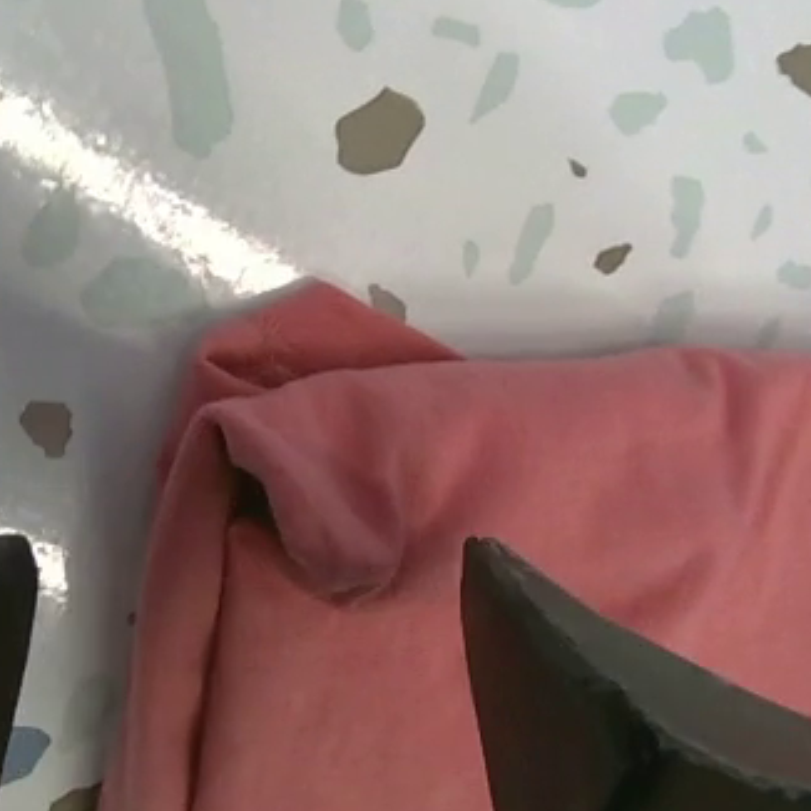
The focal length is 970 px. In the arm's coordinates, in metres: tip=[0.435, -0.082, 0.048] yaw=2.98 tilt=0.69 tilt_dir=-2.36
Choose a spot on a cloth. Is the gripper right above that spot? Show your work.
Cloth: pixel (809, 523)
Going straight down, the gripper lands at: (217, 529)
Gap right in the picture ≈ 0.149 m
Gap up in the picture ≈ -0.028 m
Picture right, in the arm's axes = (cos(yaw), sin(yaw)) = (cos(2.98), sin(2.98)) = (-0.987, 0.161)
Picture up, in the arm's axes = (-sin(yaw), cos(yaw)) = (-0.161, -0.987)
Move = gap right * picture right + gap up * picture up = 0.149 * (-0.987, 0.161) + (-0.028) * (-0.161, -0.987) = (-0.143, 0.052) m
Target = tip + move = (0.435, -0.082) + (-0.143, 0.052) = (0.292, -0.030) m
Length of the move = sqrt((-0.143)^2 + 0.052^2) = 0.152 m
Lined up (within 0.02 m)? 0.152 >= 0.02, so no
